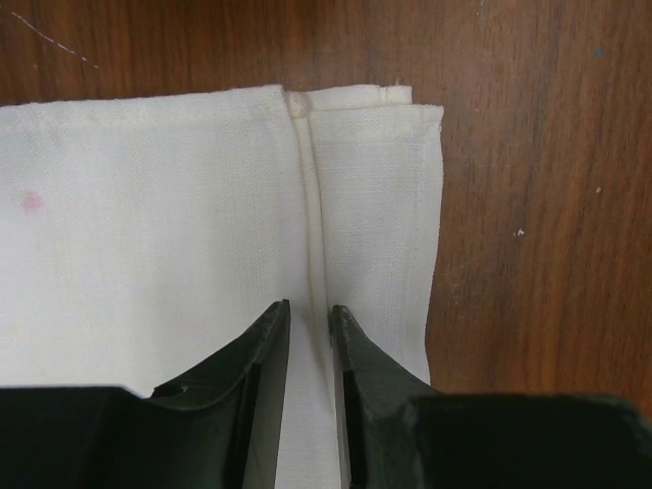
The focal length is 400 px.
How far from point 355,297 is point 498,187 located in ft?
0.221

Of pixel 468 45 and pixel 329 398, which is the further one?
pixel 329 398

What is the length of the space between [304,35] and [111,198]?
3.82 inches

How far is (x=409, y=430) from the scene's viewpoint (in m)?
0.037

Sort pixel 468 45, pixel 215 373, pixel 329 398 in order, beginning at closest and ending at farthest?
pixel 215 373 → pixel 468 45 → pixel 329 398

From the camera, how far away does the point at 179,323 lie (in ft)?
0.536

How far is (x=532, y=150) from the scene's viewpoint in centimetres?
14.1

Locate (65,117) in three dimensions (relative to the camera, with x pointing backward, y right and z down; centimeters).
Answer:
(-15.3, -10.4, -5.1)

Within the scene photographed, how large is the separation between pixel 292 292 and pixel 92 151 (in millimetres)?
96

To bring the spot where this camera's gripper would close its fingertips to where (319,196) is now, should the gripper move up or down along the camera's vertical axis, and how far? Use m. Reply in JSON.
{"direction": "up", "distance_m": 0.044}

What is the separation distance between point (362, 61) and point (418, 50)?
20mm

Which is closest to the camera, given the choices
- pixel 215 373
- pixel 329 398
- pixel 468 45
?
pixel 215 373

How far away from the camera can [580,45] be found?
13.4 centimetres

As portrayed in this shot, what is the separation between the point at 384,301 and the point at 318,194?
4.8 cm

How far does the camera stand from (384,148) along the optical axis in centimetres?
14.3

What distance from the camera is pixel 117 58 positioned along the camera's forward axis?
0.148 metres

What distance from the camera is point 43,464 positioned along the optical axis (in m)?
0.030

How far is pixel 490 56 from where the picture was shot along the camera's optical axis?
0.450ft

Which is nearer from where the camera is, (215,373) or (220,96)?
(215,373)

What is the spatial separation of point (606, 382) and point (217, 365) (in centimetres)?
15.2

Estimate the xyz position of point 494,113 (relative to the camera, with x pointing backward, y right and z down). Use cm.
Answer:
(-14.0, 5.8, -4.8)

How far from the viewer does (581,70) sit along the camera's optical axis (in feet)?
0.444

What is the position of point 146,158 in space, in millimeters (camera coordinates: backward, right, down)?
(-152, -72, -34)

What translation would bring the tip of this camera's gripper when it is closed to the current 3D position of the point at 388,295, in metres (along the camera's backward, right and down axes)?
(-0.005, 0.030, -0.006)

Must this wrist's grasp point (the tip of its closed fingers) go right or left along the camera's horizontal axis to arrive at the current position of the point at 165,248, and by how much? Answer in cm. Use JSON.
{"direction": "left", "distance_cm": 5.8}

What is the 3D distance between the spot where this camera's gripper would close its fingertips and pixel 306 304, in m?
0.010
